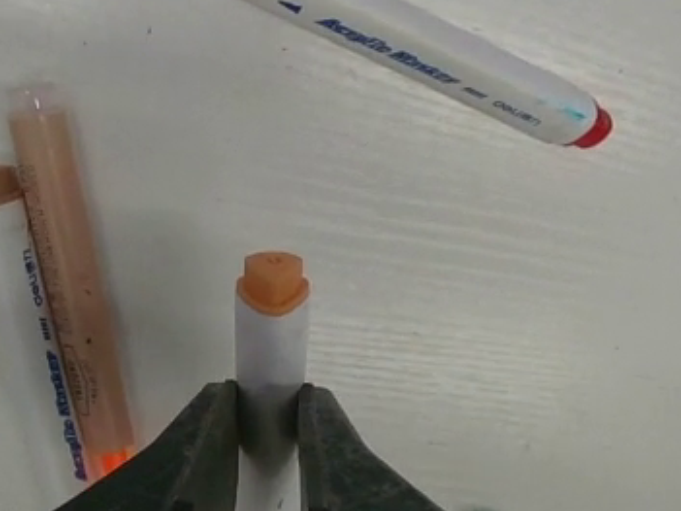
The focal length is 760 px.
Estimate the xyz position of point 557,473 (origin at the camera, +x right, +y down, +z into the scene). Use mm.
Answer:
(61, 61, 211)

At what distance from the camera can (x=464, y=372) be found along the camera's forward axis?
0.20 metres

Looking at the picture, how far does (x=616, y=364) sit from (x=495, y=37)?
93 millimetres

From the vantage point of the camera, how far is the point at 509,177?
7.25 inches

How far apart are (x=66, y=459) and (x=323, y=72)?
103mm

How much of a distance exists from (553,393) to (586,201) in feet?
0.17

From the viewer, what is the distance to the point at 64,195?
15.3 cm

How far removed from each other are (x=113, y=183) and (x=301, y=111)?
4.3 cm

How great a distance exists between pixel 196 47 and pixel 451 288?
3.20 inches

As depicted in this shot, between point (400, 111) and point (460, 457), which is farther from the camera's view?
point (460, 457)

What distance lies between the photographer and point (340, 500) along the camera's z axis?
0.279 ft

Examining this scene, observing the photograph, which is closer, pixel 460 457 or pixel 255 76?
pixel 255 76

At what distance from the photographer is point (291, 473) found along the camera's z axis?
15.2 centimetres

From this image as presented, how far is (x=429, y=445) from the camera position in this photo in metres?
0.20

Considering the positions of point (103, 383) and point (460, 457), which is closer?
point (103, 383)

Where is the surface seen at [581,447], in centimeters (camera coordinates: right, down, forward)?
(6.7, 5.4, 21.1)

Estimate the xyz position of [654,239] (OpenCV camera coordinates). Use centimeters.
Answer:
(8.1, -0.4, 20.0)

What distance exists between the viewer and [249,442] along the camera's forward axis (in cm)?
14.4

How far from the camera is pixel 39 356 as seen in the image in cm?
15.9

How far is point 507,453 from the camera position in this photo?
0.672 ft

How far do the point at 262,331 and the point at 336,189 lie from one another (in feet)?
0.17
